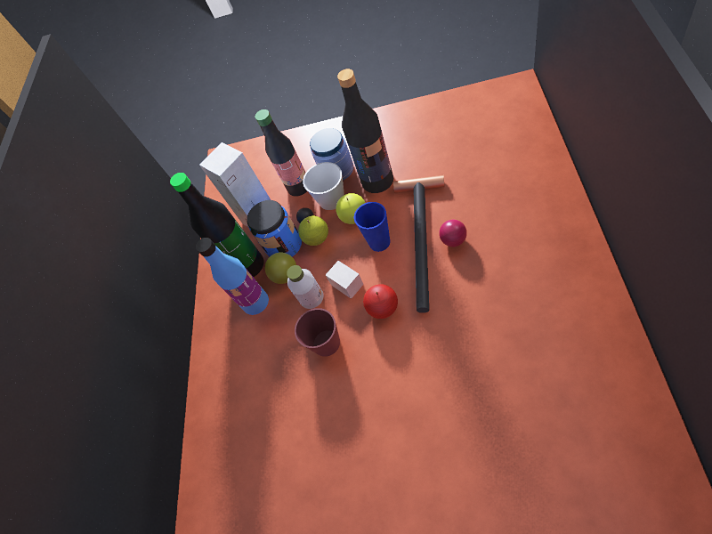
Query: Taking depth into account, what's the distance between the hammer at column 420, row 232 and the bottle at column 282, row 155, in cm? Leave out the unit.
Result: 34
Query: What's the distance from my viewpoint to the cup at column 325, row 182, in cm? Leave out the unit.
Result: 118
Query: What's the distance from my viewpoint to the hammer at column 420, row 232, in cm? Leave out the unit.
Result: 105
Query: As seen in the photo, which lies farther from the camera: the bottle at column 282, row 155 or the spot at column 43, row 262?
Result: bottle at column 282, row 155
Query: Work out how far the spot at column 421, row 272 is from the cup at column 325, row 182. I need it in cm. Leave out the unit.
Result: 34
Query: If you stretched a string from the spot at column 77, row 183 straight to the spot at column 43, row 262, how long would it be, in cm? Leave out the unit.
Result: 22
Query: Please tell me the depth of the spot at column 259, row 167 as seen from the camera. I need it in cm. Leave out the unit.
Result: 129
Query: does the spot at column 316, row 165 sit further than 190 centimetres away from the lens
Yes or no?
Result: no
